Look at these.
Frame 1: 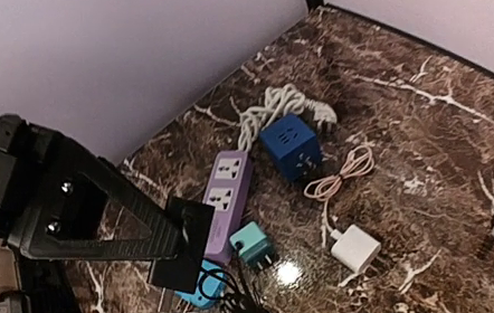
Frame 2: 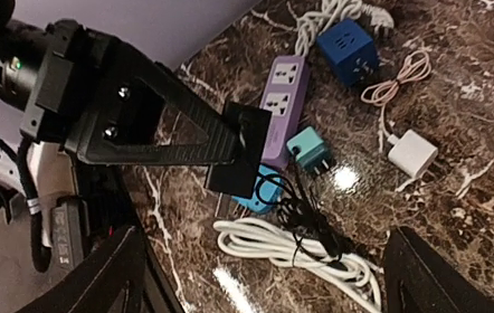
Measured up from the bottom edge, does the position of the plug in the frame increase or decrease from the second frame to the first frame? decrease
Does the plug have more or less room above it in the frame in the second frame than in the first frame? less
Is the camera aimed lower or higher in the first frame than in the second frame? higher
